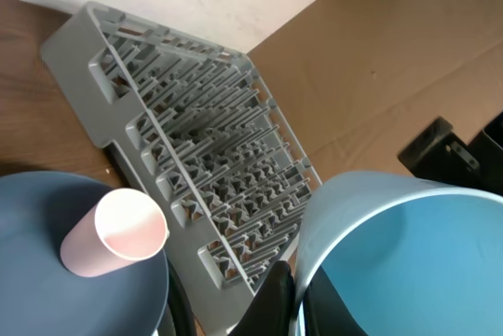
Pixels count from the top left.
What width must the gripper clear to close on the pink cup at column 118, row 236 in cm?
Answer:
6.6 cm
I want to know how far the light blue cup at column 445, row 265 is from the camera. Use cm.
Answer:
13.6 cm
